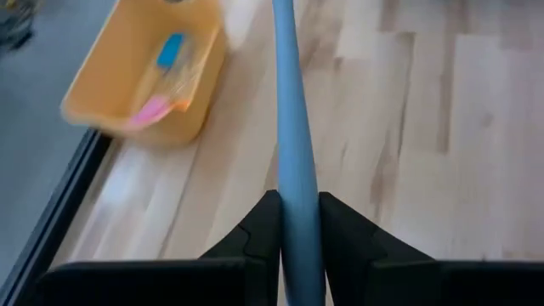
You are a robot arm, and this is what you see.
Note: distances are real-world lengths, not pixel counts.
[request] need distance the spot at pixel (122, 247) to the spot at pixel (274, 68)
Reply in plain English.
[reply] My estimate is 281 millimetres.
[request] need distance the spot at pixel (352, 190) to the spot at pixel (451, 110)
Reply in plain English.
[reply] My estimate is 134 millimetres.
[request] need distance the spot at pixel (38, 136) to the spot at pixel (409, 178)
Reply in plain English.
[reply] My estimate is 2105 millimetres.
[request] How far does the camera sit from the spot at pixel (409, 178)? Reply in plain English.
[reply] Somewhere near 269 millimetres.
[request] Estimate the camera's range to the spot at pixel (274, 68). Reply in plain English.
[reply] Around 358 millimetres.
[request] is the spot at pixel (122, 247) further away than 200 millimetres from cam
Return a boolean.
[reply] True
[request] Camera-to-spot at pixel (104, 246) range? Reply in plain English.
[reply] The spot at pixel (104, 246) sits about 314 millimetres away.
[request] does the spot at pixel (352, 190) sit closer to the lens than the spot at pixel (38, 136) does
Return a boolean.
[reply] True
